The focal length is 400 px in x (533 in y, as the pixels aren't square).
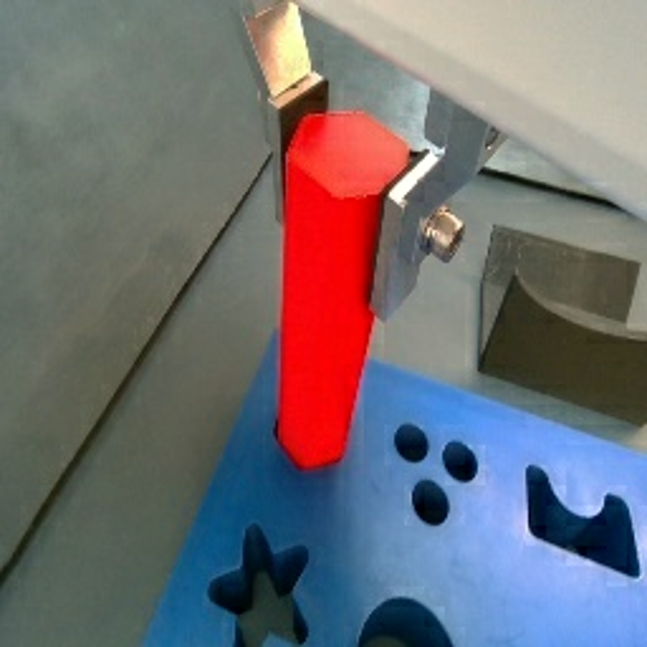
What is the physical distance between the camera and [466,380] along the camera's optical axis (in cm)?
30.5

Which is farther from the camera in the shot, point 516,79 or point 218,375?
point 218,375

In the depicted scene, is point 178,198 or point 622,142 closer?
point 622,142

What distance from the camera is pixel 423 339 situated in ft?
1.070

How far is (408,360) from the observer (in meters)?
0.314

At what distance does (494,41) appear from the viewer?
65mm

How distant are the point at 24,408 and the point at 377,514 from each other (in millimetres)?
214

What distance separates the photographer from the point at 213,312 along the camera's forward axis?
0.336m

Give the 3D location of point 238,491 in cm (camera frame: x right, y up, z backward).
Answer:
(-3.9, -6.3, -20.0)

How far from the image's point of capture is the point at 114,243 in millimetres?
299

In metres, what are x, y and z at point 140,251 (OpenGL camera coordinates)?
(-0.140, 0.045, -0.314)

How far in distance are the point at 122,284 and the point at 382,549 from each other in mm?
234

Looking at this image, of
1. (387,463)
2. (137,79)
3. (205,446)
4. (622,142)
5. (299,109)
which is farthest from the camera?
(137,79)

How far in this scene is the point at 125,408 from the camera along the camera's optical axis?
0.284 meters

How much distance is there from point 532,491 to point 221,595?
171 millimetres

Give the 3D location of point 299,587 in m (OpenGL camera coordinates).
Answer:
(-0.007, -0.088, -0.176)

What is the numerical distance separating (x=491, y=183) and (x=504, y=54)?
0.440 metres

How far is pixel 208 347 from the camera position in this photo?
1.035 ft

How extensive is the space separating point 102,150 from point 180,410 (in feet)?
0.531

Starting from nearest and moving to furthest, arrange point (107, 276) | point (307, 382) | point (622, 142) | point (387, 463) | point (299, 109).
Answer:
point (622, 142) → point (299, 109) → point (307, 382) → point (387, 463) → point (107, 276)

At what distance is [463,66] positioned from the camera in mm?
69

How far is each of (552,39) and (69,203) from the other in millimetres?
302

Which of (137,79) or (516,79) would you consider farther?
(137,79)
